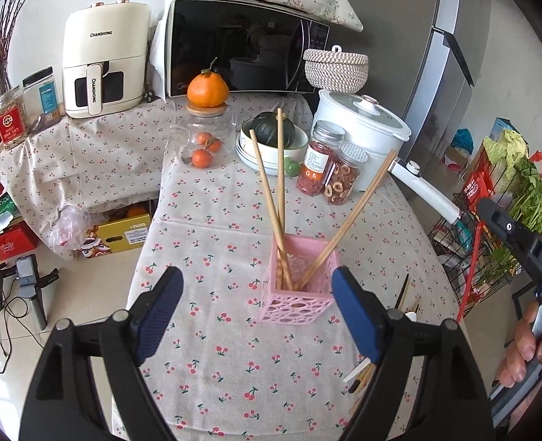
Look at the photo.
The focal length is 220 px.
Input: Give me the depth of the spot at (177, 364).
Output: 20.3 cm
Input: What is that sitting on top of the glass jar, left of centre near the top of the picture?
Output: A small orange pumpkin
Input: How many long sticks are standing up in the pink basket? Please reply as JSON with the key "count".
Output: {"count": 3}
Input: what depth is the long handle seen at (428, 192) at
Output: 39.9 cm
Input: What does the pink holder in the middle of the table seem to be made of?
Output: It seems to be made of plastic.
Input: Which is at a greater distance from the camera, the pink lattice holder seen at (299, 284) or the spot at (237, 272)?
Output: the spot at (237, 272)
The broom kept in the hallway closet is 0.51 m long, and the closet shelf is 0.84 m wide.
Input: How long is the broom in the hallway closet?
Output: 0.51 m
